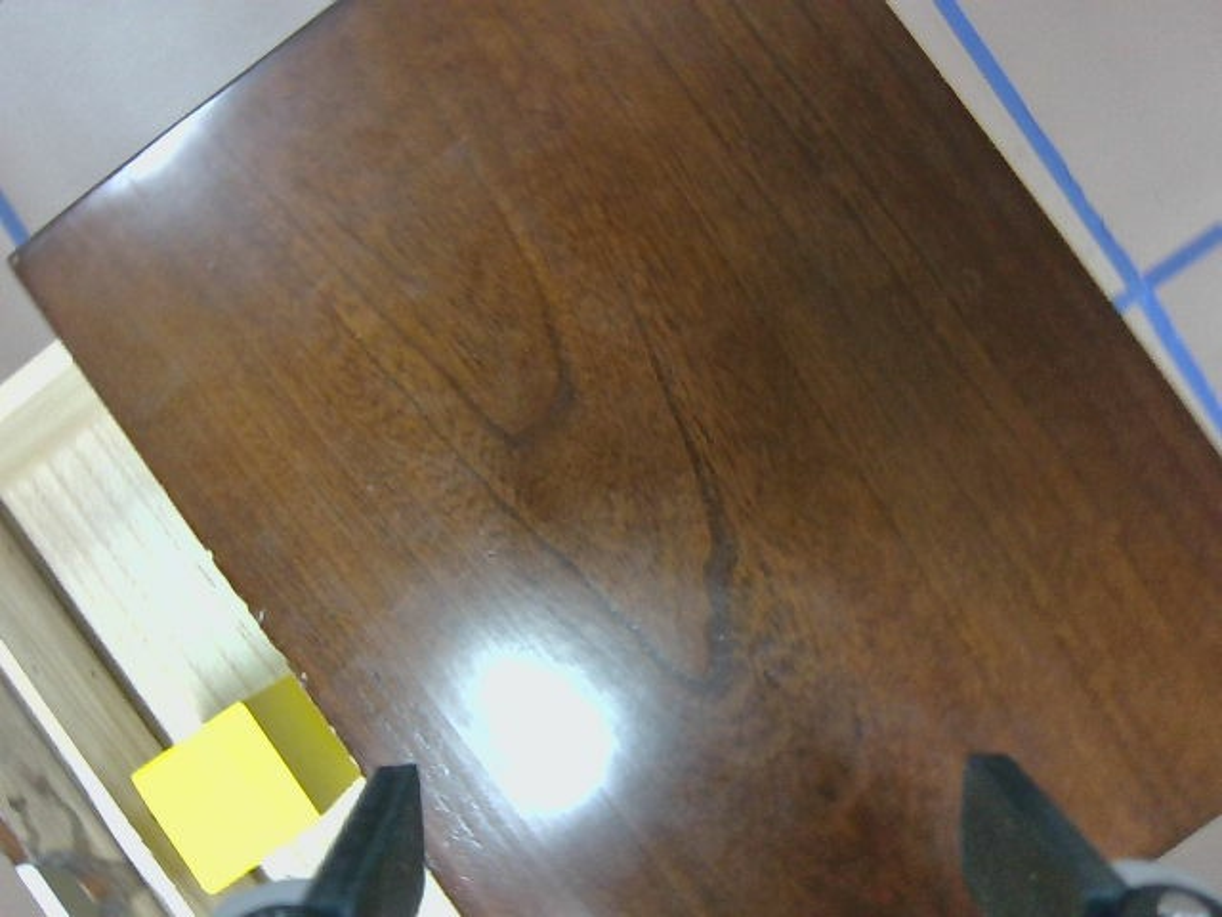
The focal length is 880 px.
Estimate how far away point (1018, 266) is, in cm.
25.9
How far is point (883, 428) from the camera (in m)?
0.26
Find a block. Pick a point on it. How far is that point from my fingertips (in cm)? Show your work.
Where the fingertips would meet: pixel (684, 778), depth ≈ 16.0 cm
Block: pixel (235, 791), depth ≈ 30.4 cm
Ahead = object depth - fingertip depth = 30.4 - 16.0 = 14.4 cm
Right of the fingertips ≈ -14.4 cm
Down from the fingertips ≈ 5.7 cm
Total distance = √(ahead² + right² + down²) = √(14.4² + (-14.4)² + 5.7²) = 21.1 cm
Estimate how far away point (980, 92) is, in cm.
47.0
